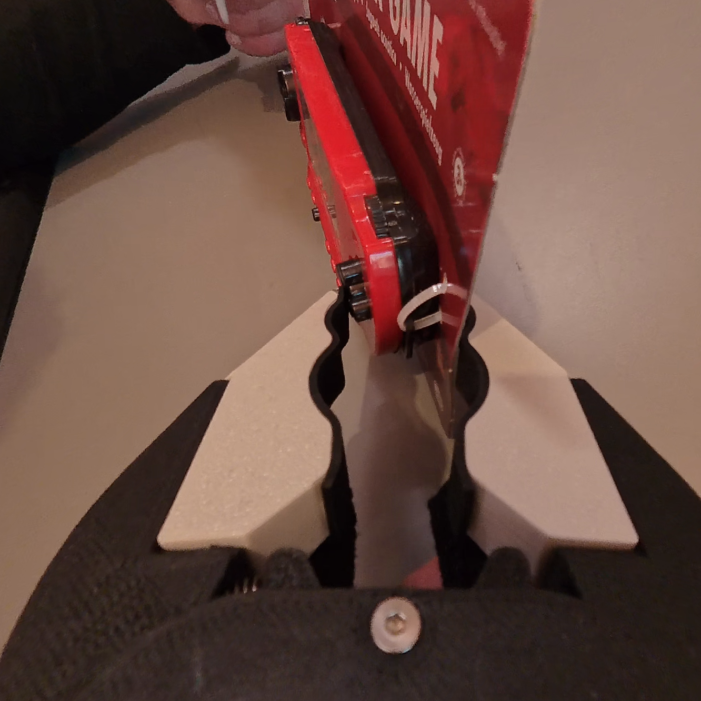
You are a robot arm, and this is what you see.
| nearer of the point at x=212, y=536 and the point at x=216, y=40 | the point at x=212, y=536 |
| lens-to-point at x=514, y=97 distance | 2.2 inches |
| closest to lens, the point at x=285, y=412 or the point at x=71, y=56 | the point at x=285, y=412 |
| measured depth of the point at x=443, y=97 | 3.1 inches |
